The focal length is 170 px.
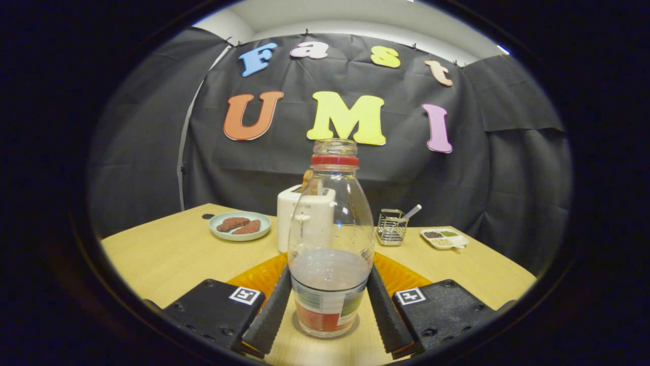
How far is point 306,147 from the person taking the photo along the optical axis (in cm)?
65.8

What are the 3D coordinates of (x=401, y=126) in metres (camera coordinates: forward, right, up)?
(0.648, 0.320, 0.319)

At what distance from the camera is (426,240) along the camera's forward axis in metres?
0.463

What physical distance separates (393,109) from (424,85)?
323mm

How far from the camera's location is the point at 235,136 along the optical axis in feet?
2.178

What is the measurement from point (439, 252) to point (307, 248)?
462 millimetres

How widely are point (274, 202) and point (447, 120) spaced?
96.9 centimetres

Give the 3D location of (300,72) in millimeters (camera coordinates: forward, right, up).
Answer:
(646, -152, 686)

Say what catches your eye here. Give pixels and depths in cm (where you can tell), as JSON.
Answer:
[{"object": "orange mat", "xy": [258, 276], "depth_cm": 9.1}, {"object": "white toaster", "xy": [287, 221]}, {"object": "wire basket", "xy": [391, 229]}, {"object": "bottle", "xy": [330, 239], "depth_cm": 9.1}, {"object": "plate", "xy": [239, 226], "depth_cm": 45.0}, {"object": "wooden table", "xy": [167, 254]}]

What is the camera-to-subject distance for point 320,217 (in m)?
0.093

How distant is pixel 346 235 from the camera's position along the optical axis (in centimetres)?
9.3

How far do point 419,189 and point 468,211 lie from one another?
399 millimetres

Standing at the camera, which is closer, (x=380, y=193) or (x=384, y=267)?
(x=384, y=267)

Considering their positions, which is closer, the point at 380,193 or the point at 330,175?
the point at 330,175

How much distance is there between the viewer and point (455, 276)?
9.45 inches

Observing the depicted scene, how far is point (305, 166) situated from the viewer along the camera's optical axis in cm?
66.0

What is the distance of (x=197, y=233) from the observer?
0.347 metres

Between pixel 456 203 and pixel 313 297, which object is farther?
pixel 456 203
